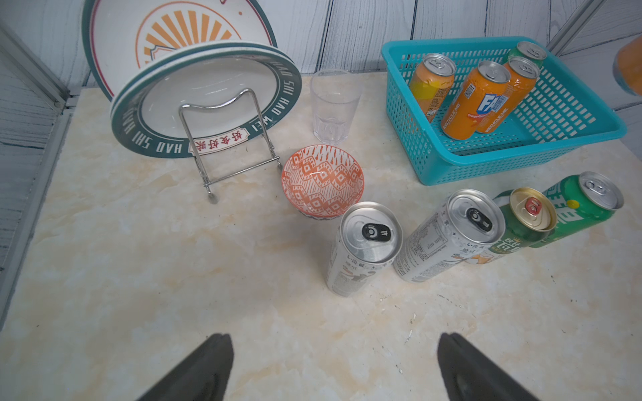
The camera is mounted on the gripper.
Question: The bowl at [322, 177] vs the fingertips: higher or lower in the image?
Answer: higher

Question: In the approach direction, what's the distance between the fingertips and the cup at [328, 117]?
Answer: 31.6 cm

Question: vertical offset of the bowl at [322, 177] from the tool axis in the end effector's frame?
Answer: down 2.9 cm

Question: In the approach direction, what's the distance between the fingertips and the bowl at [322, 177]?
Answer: 28.2 cm

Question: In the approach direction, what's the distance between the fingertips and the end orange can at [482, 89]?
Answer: 33.7 cm

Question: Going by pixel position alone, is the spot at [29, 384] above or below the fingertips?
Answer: below

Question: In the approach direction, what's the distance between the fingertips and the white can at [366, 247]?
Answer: 8.8 cm

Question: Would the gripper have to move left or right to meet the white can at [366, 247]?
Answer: right

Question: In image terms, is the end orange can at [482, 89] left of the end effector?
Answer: no

